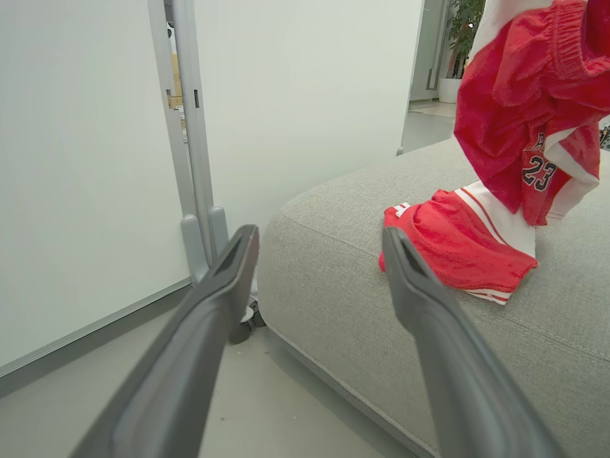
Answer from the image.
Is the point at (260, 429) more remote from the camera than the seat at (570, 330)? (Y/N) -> Y.
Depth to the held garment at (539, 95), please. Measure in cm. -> 25.3
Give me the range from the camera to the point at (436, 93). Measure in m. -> 4.881
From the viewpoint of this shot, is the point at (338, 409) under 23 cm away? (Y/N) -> N.
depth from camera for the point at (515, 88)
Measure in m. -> 0.246
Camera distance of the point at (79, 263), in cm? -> 57.3
